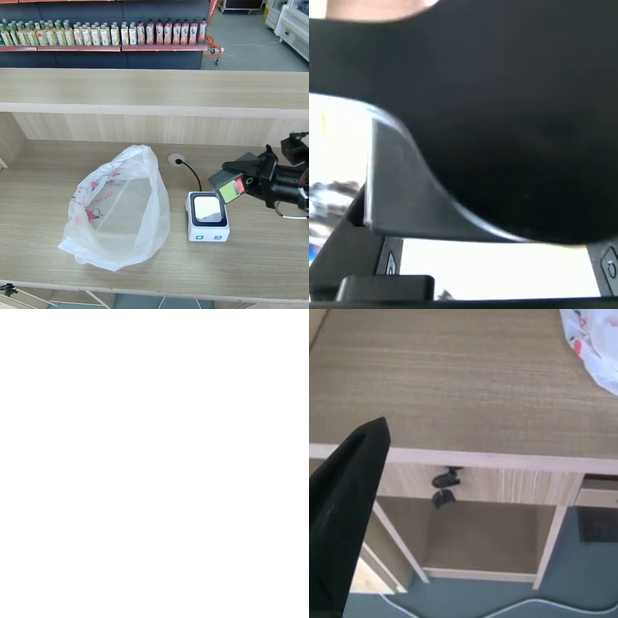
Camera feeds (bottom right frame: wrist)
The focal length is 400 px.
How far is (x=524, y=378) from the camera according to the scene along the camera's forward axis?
1.409 feet

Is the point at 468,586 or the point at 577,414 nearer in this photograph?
the point at 577,414

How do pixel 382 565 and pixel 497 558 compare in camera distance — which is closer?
pixel 382 565

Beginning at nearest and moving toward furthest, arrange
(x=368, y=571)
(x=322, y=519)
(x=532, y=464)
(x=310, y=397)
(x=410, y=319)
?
(x=322, y=519)
(x=532, y=464)
(x=310, y=397)
(x=410, y=319)
(x=368, y=571)

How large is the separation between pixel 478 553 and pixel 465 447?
0.578 meters

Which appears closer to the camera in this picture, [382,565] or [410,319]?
[410,319]

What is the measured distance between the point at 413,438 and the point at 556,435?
5.60 inches

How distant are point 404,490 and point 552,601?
25.24 inches

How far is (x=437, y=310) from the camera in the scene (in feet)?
1.618

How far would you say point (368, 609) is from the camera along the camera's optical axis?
1012 millimetres

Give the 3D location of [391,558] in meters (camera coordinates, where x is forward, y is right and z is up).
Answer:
(0.846, -0.142, -0.197)

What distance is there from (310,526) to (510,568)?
0.848 meters

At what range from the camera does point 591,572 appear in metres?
1.011

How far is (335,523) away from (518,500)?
0.426 metres

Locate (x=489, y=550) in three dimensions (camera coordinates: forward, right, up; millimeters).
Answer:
(922, 65, -204)

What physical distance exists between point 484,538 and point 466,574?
4.15 inches

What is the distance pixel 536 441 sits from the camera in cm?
38.7

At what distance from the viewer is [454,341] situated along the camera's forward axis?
0.463 meters

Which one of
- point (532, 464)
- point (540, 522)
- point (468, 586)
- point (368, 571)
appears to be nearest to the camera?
point (532, 464)

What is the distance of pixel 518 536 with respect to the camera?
3.058 ft

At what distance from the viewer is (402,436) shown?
1.316ft

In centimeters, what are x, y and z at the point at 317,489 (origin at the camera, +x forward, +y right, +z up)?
(10.2, -3.5, -0.6)

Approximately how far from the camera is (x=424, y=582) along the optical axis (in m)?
1.032
